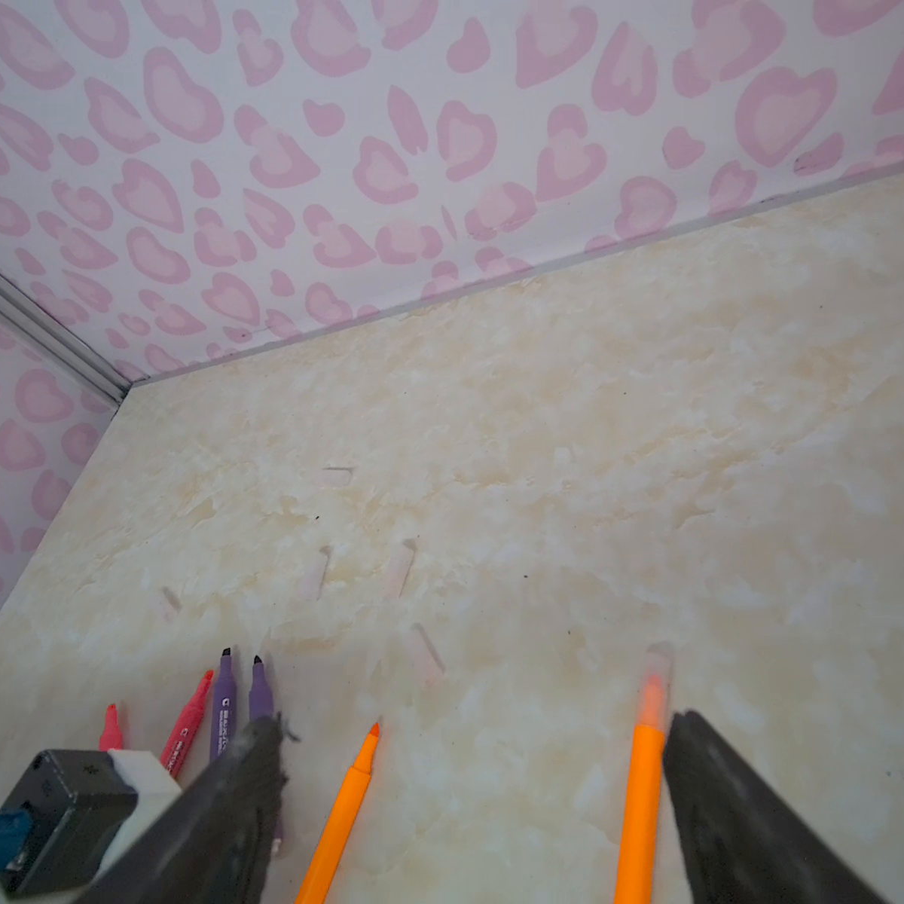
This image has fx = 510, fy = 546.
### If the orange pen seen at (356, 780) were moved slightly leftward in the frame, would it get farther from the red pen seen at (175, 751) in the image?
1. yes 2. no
2.

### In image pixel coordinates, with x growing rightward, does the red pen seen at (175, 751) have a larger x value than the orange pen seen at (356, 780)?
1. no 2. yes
1.

